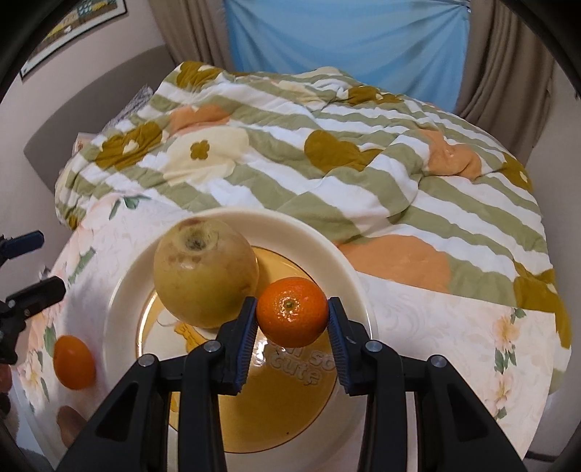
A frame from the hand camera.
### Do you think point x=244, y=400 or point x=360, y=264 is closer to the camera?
Point x=244, y=400

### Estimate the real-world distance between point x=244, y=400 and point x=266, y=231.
12.4 cm

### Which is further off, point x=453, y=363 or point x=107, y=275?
Point x=107, y=275

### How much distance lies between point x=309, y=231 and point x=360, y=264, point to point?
21.4 cm

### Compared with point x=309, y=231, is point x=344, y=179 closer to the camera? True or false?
False

